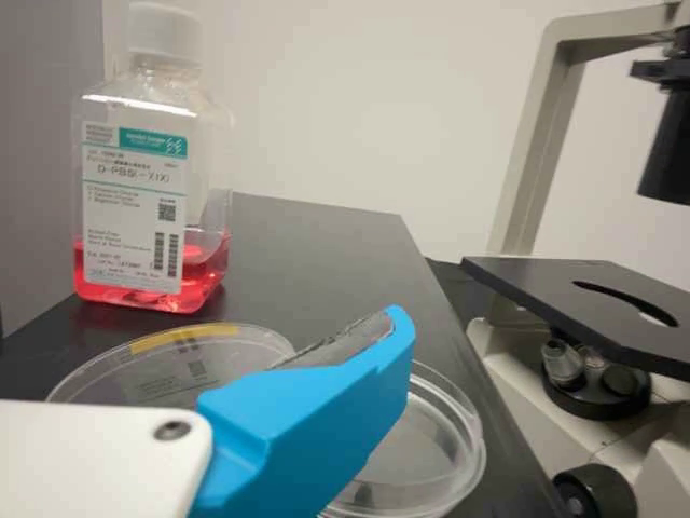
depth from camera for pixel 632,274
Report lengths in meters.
0.438 meters

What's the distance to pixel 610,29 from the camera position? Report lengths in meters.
0.361 meters

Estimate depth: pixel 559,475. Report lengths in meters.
0.308 meters

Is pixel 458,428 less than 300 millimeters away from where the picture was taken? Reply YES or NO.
YES

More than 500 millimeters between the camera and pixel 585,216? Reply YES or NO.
YES

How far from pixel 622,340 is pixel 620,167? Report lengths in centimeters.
93.2 centimeters

